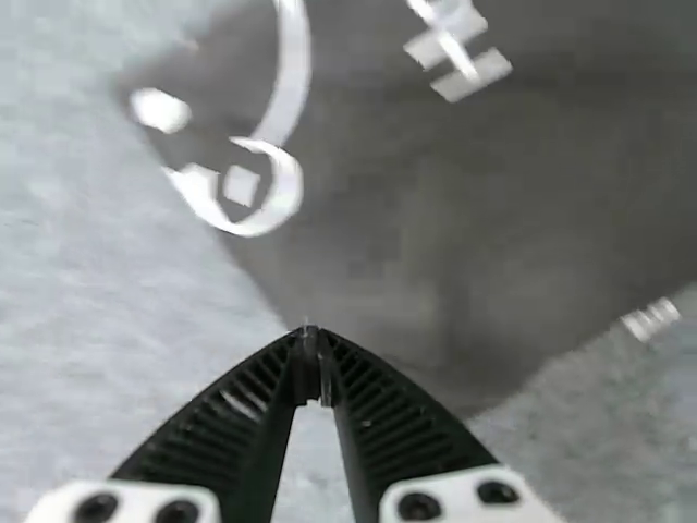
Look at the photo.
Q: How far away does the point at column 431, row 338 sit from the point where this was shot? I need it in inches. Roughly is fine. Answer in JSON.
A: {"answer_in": 7}
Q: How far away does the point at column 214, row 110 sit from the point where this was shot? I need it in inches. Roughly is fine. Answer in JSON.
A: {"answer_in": 6}
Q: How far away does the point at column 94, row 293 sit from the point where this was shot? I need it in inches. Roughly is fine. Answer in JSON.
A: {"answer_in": 7}
